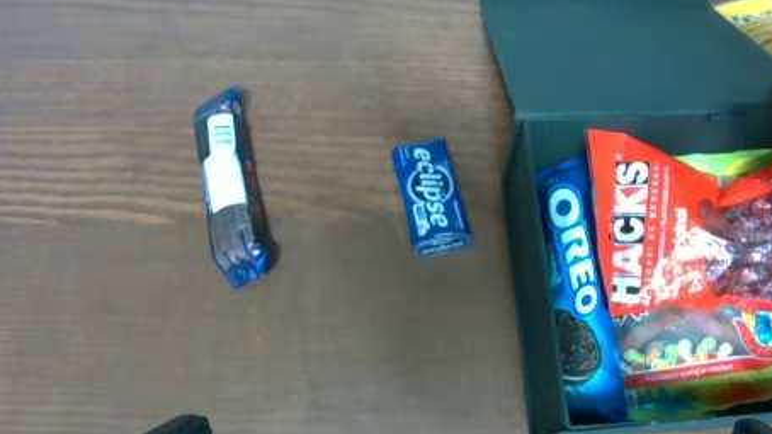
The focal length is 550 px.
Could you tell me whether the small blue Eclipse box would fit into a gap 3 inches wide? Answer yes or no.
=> Yes
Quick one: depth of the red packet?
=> 13.2 inches
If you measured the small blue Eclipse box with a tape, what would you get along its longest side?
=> 3.1 inches
